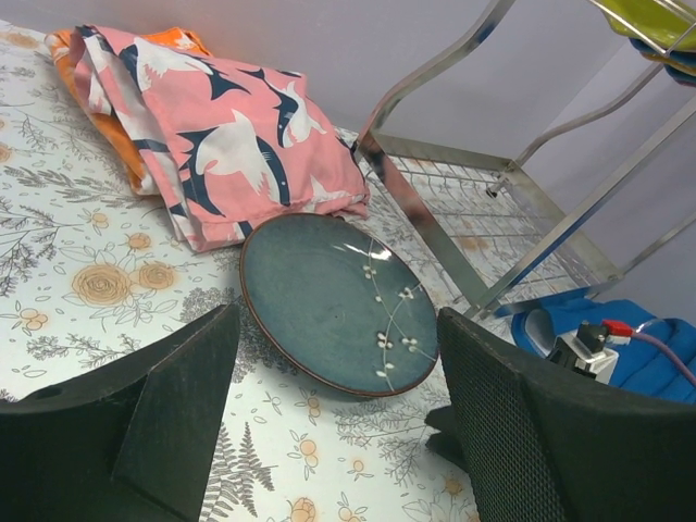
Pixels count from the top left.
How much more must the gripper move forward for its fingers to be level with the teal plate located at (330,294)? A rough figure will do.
17 centimetres.
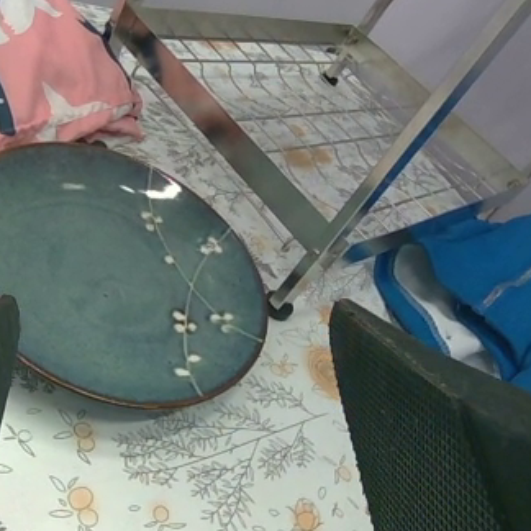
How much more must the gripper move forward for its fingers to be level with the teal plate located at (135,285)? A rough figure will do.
16 centimetres.
